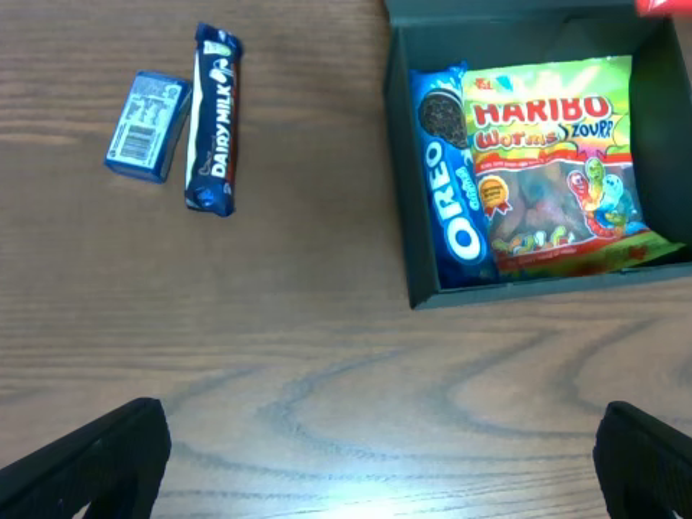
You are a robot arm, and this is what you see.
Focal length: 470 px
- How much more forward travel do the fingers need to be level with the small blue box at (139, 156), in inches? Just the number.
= 10.2
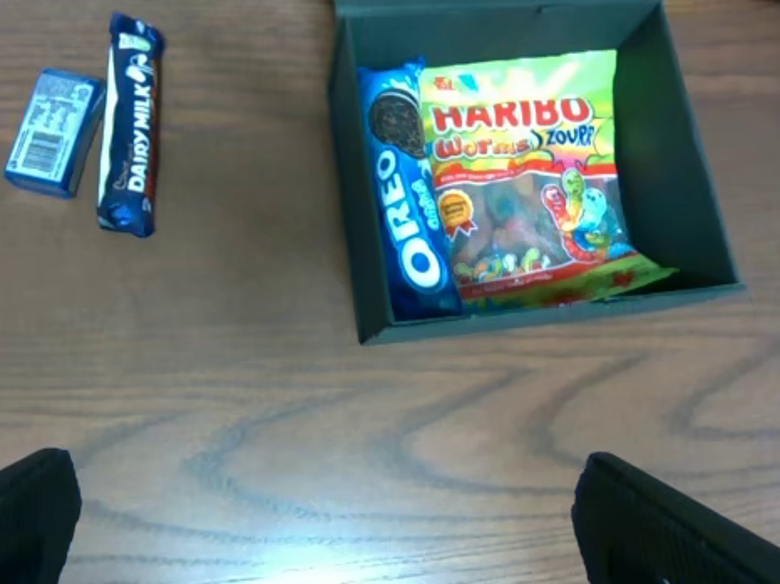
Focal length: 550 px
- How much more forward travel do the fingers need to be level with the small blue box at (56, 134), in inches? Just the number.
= 10.8
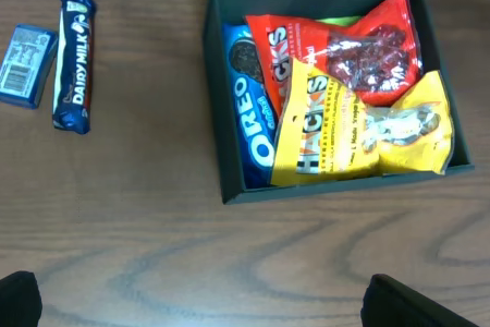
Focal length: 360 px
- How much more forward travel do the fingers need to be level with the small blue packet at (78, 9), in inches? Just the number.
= 12.4
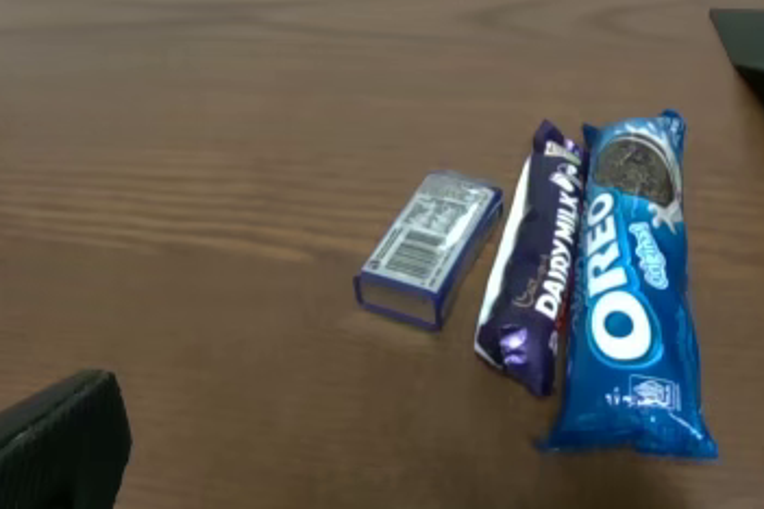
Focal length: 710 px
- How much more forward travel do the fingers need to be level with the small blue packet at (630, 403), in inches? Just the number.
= 4.1
